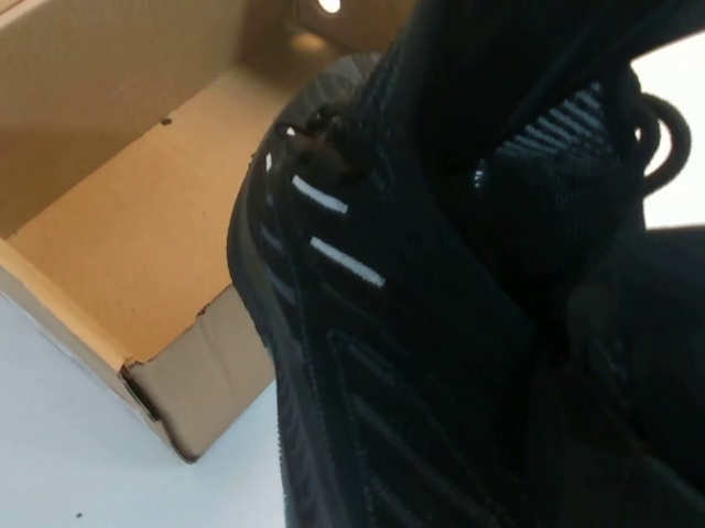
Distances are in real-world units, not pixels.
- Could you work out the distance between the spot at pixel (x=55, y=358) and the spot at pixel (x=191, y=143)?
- 7.1 inches
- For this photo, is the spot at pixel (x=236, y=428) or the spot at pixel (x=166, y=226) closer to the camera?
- the spot at pixel (x=236, y=428)
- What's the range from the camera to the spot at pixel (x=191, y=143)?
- 19.3 inches
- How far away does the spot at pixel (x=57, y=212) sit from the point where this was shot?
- 18.1 inches
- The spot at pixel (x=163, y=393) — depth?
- 11.4 inches
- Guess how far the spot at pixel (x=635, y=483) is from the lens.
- 2.9 inches
